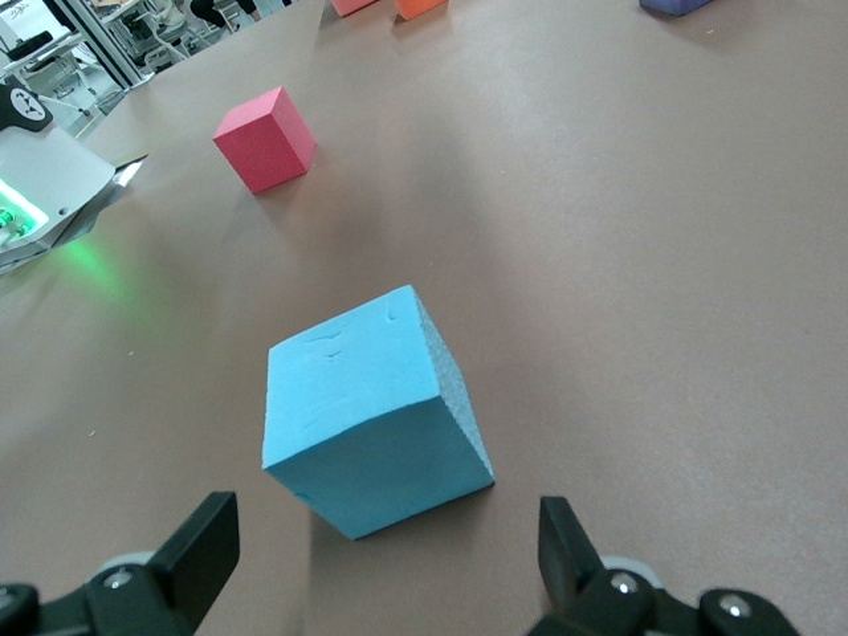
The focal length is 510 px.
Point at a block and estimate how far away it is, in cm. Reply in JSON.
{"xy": [375, 443], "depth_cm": 16.5}
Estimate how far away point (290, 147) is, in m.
0.438
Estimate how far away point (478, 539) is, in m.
0.182
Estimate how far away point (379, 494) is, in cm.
18.2
